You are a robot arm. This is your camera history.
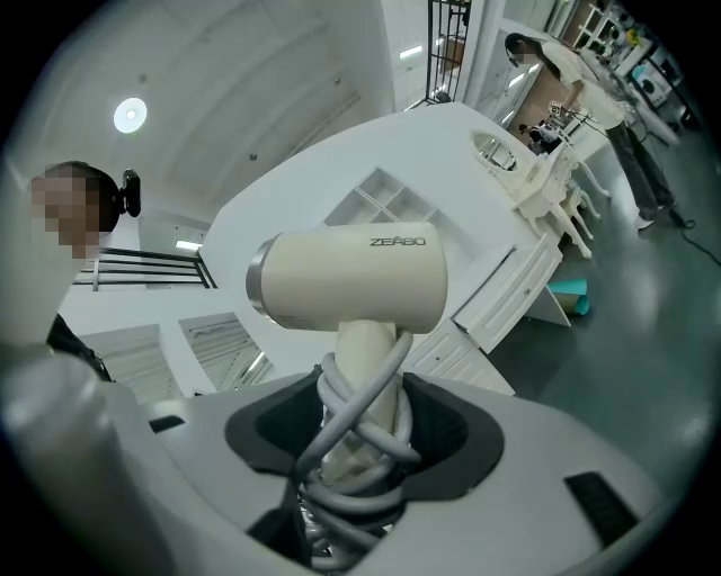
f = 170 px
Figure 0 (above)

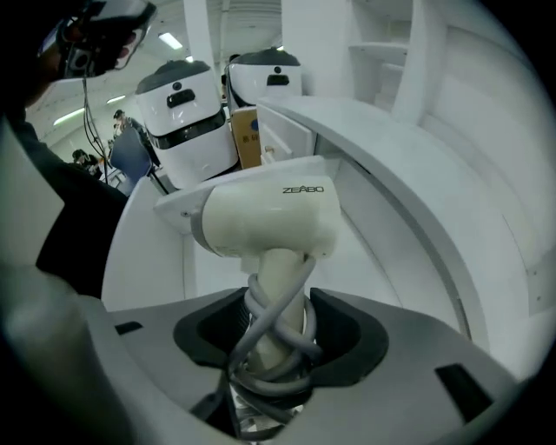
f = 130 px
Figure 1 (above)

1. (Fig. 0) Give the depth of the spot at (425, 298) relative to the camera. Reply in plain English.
Estimated at 9.1 centimeters.
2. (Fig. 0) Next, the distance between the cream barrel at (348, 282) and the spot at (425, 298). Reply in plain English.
Roughly 4.3 centimeters.
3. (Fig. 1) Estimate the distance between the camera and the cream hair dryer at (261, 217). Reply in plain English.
Estimated at 8.6 centimeters.
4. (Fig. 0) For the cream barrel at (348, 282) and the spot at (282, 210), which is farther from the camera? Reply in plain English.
Probably the spot at (282, 210).
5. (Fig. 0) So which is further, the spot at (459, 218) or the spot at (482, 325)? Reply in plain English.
I'd go with the spot at (459, 218).
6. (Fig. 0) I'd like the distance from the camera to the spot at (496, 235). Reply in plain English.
Looks like 112.6 centimeters.
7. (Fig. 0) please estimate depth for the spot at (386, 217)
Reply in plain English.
It's about 114.0 centimeters away.
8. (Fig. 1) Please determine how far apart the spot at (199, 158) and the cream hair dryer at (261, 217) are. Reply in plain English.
About 78.8 centimeters, straight-line.
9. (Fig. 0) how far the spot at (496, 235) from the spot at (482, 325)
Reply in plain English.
About 97.8 centimeters apart.
